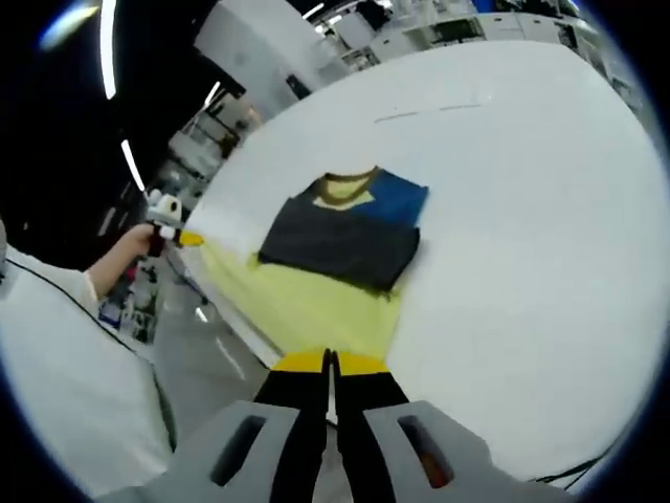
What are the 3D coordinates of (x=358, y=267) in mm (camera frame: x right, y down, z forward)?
(35, 20, 285)

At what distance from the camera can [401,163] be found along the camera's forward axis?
0.350 m

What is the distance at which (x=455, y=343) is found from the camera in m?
0.181

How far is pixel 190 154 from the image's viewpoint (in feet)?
16.292

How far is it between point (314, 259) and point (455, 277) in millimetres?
209

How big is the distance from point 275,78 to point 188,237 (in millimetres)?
3005

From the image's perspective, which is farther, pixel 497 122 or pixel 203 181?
pixel 203 181

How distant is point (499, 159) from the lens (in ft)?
0.756

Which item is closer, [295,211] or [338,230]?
[338,230]

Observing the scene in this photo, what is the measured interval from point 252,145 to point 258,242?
1094 mm

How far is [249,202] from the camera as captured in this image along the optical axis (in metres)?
0.705

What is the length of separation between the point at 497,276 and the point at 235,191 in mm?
1005

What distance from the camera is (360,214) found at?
0.336 m

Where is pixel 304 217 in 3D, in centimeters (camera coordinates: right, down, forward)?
(-5.2, -6.7, 42.4)

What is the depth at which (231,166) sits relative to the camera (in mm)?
1382

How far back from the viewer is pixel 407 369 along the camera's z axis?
0.198 metres

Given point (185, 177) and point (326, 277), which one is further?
point (185, 177)
